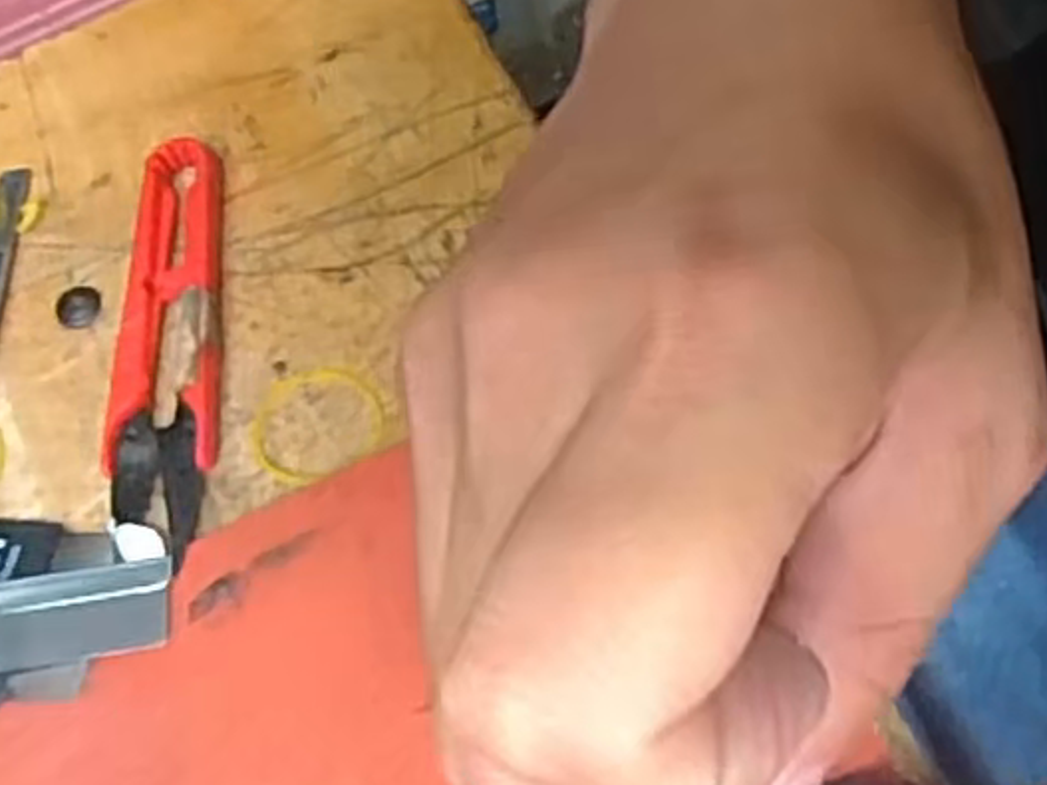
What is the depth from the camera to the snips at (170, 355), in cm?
28.7
